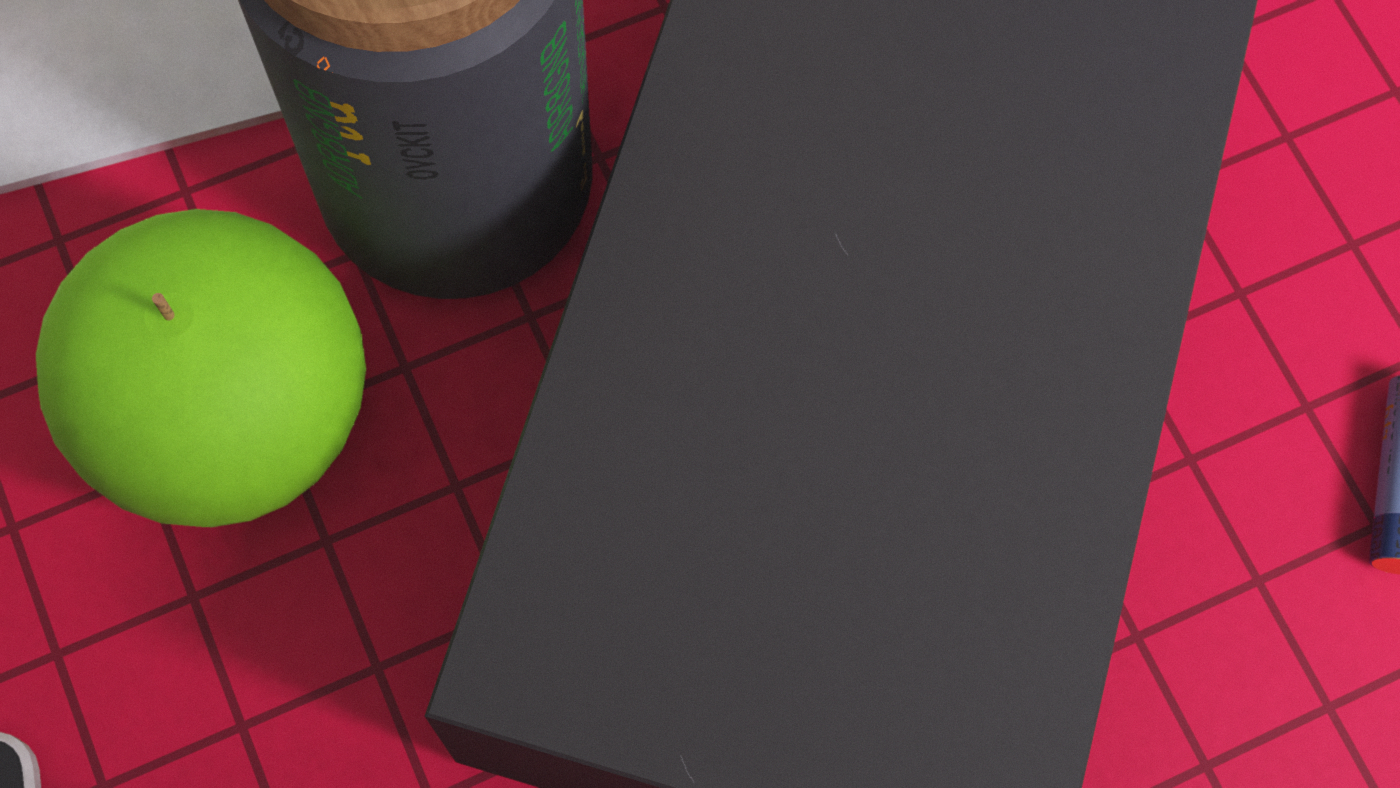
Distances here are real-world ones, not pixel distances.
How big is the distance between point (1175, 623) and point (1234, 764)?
0.121 feet

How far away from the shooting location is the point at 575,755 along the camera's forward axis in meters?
0.387

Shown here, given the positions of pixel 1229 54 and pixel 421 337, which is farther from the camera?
pixel 421 337

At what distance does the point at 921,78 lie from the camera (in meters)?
0.440

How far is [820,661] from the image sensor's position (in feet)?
1.294

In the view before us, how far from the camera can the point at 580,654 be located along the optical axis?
39.4 centimetres

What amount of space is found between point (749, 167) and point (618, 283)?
42 millimetres

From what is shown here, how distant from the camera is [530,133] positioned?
42.1 cm

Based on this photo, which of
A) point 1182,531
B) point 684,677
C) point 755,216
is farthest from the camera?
point 1182,531

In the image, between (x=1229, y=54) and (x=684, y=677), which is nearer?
(x=684, y=677)

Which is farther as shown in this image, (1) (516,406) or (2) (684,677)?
(1) (516,406)

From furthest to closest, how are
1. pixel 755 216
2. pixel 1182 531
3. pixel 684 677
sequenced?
pixel 1182 531
pixel 755 216
pixel 684 677

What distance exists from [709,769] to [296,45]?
170 millimetres

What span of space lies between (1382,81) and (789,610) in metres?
0.251

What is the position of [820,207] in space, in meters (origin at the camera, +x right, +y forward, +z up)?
(0.028, 0.429, 0.043)

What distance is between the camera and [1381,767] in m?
0.461

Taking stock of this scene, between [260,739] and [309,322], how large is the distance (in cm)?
10.5

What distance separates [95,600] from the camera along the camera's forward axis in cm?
46.5

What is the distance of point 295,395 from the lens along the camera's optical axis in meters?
0.424

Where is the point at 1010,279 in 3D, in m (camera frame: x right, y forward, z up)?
(0.070, 0.424, 0.026)

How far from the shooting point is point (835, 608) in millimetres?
398

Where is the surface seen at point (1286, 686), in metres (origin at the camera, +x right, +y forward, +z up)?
(0.146, 0.467, -0.073)

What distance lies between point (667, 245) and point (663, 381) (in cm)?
3.3
